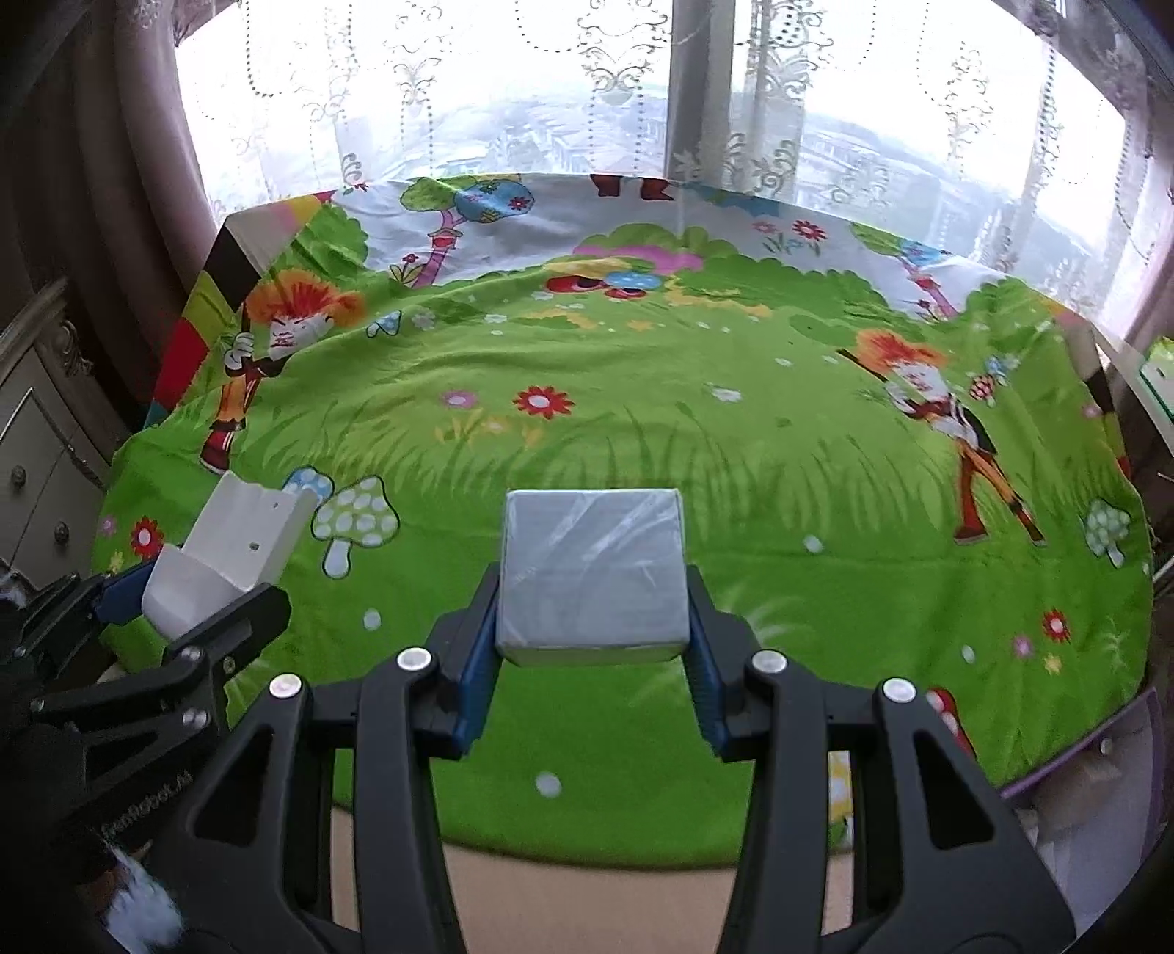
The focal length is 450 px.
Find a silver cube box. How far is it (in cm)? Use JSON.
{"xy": [593, 564], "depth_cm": 9.7}
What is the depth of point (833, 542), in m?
0.224
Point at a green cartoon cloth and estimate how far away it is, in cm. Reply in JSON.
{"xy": [878, 432], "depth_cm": 28.5}
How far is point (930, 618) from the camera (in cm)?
18.6
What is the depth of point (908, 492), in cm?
24.6
